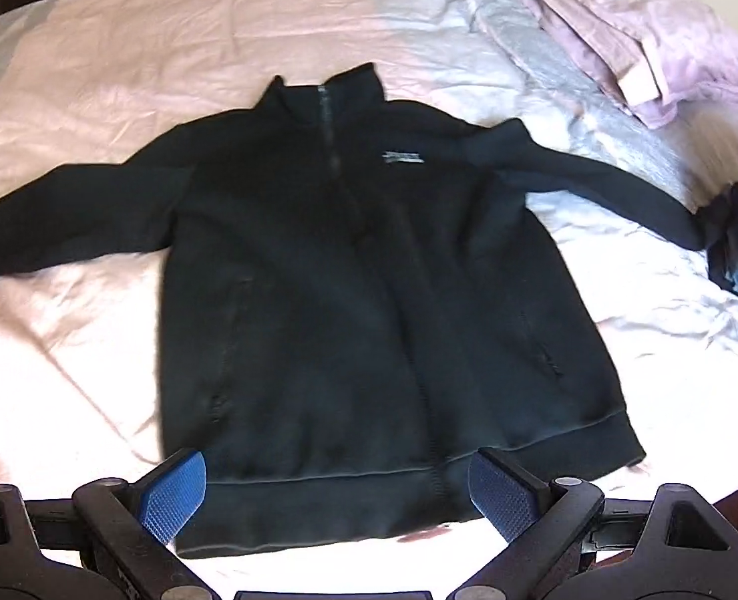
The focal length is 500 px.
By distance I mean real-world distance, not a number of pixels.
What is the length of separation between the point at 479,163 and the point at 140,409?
544 mm

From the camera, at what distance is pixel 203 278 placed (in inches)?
18.92

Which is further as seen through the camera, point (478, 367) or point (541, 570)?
point (478, 367)

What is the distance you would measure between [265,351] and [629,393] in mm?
391

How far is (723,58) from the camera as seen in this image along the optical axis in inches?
27.43

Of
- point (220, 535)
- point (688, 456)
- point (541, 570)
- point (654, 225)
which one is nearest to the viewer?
point (541, 570)

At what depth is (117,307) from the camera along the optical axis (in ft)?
1.48

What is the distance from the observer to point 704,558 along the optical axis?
57mm

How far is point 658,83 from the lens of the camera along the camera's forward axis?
2.575 feet

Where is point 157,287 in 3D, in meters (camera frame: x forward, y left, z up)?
(0.475, 0.215, 0.015)

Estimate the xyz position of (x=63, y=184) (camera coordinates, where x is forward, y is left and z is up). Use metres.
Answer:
(0.527, 0.379, 0.152)

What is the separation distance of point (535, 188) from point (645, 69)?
18.22 inches

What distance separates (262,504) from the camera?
1.153 feet

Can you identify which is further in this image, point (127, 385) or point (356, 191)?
point (356, 191)

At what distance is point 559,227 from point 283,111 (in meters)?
0.43

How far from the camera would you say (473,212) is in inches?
23.90

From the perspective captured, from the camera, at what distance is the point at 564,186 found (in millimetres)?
677

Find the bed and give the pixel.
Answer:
(79, 73)
